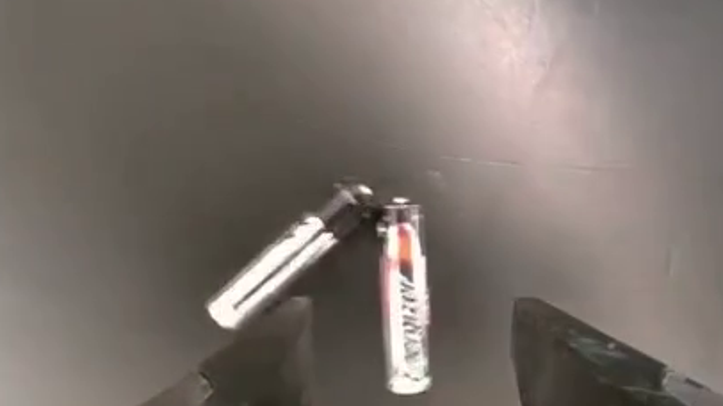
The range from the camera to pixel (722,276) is 0.14 m.
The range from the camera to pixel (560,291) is 0.14 m.
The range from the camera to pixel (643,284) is 0.14 m.
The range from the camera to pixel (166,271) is 0.14 m.
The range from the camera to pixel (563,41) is 0.14 m.
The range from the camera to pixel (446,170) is 0.14 m.
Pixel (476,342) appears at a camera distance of 0.15 m.
